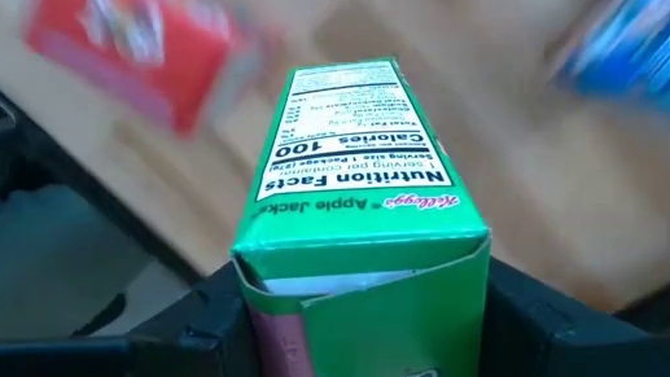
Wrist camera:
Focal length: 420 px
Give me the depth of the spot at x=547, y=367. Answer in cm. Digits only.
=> 6.2
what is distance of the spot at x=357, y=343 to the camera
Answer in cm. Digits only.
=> 7.3
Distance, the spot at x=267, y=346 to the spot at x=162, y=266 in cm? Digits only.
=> 29.6
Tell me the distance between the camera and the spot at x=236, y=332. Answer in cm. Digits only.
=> 6.6
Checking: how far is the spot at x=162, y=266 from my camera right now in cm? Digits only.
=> 33.9
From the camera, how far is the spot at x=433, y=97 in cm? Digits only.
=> 28.0
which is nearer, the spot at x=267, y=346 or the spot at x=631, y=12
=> spot at x=267, y=346
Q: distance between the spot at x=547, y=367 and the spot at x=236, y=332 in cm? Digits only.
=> 4.6
